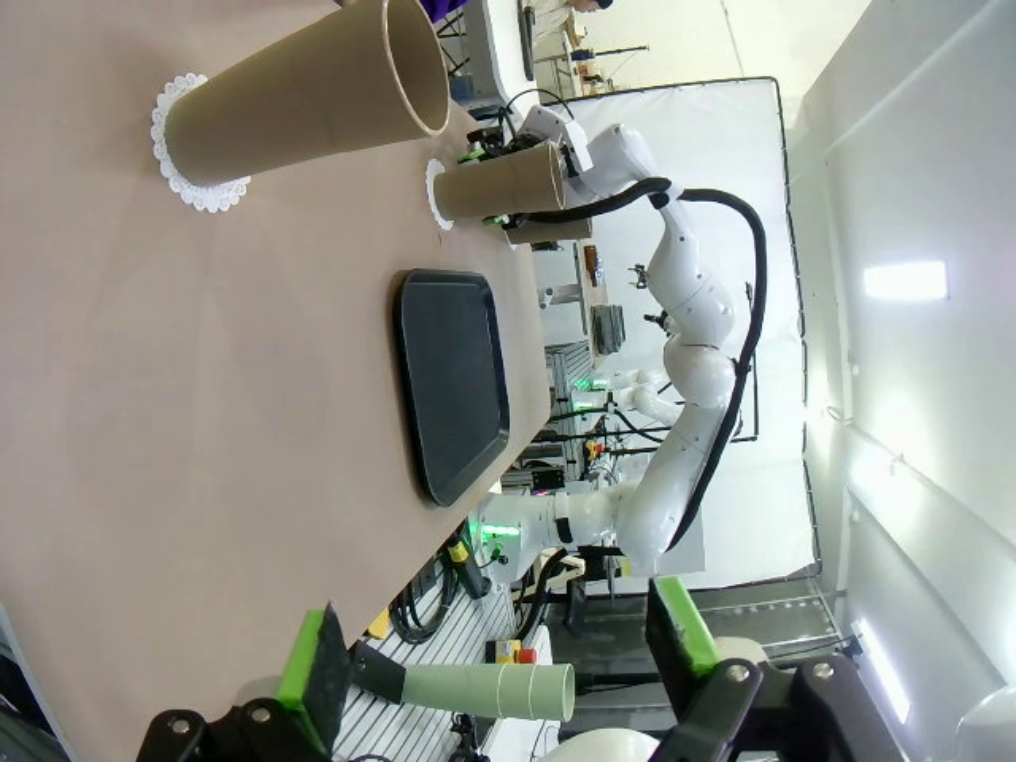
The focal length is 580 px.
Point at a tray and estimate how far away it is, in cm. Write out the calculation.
Position in the image: (453, 383)
Opposite edges: (437, 271), (467, 489)
Span in pixels = sqrt((467 - 437)**2 + (489 - 271)**2) = 220 px
Actual span ~ 28.0 cm
Depth = focal length * actual span / span in pixels = 580 * 28.0 / 220 = 73.8 cm
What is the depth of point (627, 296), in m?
3.569
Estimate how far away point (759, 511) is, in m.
3.897
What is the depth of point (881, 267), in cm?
287.5
